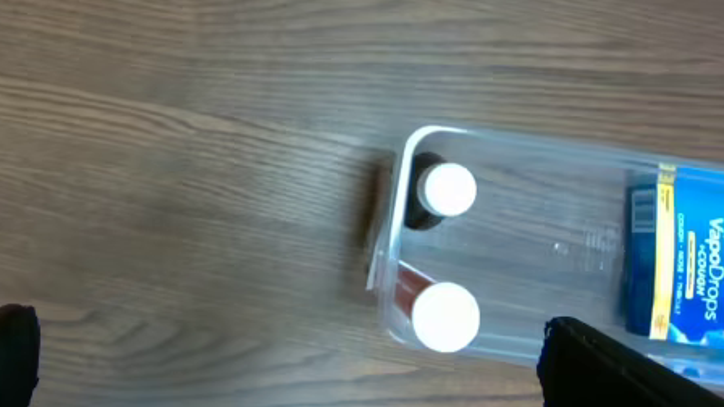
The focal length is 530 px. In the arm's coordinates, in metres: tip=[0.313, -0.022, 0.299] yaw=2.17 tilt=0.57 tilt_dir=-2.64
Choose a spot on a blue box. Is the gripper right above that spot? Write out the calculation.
Blue box: at (703, 259)
Spot straight below the gripper: (261, 237)
Offset right in the image ≈ 0.313 m
Offset up in the image ≈ -0.012 m
Image right, in the arm's axes = (cos(yaw), sin(yaw)) = (cos(2.17), sin(2.17)) = (-0.564, 0.826)
Image up, in the arm's axes = (-sin(yaw), cos(yaw)) = (-0.826, -0.564)
Move = offset right × image right + offset up × image up = 0.313 × (-0.564, 0.826) + (-0.012) × (-0.826, -0.564) = (-0.167, 0.265) m
New position = tip + move = (0.313, -0.022) + (-0.167, 0.265) = (0.146, 0.243) m
Length of the move = √((-0.167)² + 0.265²) = 0.313 m
Lined up (within 0.02 m)? 0.313 ≥ 0.02, so no
